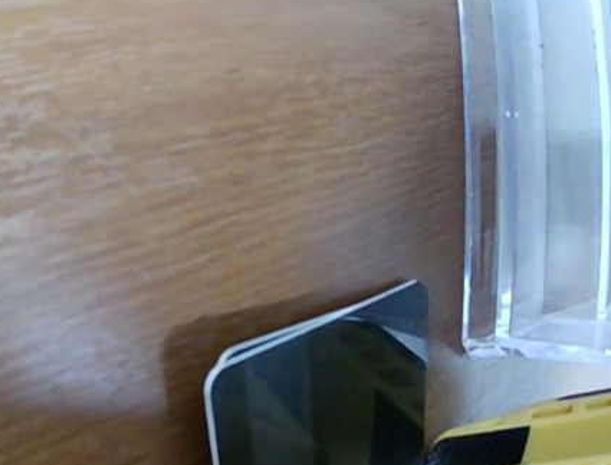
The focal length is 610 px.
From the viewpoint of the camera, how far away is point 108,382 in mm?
68

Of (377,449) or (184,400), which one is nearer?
(184,400)

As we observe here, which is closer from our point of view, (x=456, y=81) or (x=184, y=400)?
(x=184, y=400)

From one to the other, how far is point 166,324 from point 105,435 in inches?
0.62

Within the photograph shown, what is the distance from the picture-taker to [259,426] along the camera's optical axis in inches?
3.19

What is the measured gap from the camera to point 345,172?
9.4 centimetres

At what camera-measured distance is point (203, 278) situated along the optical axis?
0.251 feet

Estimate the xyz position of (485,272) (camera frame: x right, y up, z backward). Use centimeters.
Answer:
(3.8, -0.8, -12.4)

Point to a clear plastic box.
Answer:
(562, 130)

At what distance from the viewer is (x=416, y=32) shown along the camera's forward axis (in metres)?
0.105

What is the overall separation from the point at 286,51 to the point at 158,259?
3.5 cm

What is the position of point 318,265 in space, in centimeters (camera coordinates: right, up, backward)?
(0.2, -0.5, -9.1)

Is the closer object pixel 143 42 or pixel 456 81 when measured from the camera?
pixel 143 42

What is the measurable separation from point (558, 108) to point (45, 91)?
0.117m

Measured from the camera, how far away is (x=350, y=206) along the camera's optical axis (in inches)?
3.74

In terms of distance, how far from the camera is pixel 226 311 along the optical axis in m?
0.079

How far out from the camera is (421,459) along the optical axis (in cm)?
11.3
